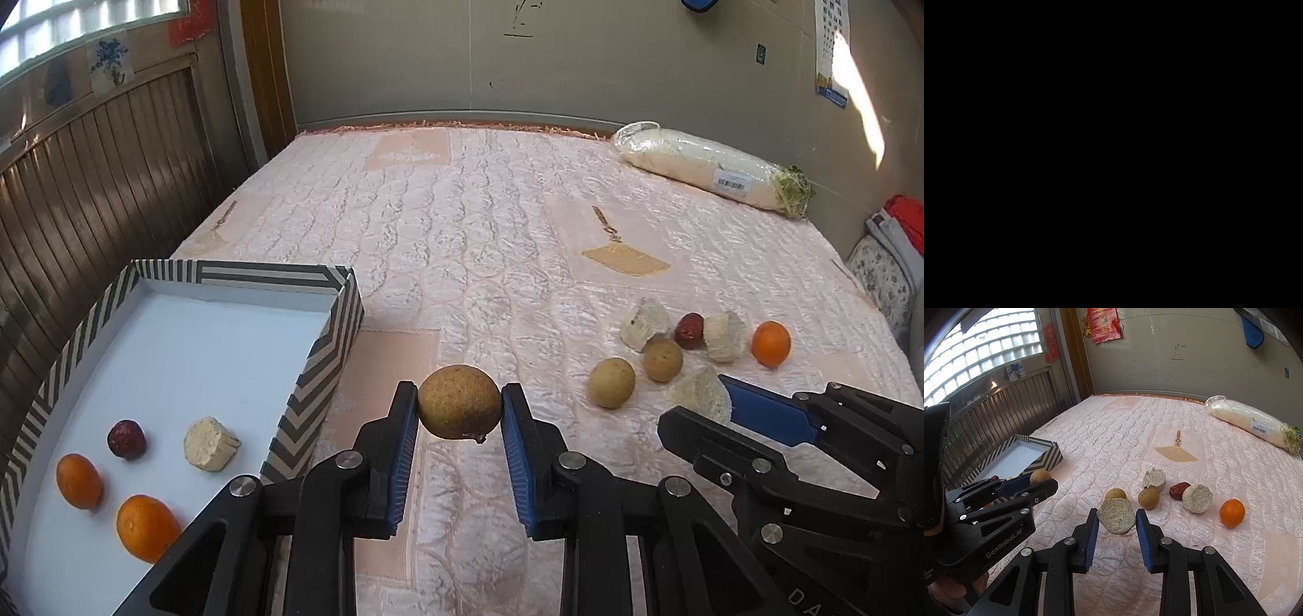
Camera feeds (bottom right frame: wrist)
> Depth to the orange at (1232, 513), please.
That's 11.2 centimeters.
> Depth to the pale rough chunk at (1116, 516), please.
That's 11.0 centimeters.
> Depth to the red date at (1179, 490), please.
That's 15.5 centimeters.
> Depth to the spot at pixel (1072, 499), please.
That's 18.7 centimeters.
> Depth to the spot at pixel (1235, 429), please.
That's 25.1 centimeters.
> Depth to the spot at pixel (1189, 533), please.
That's 13.0 centimeters.
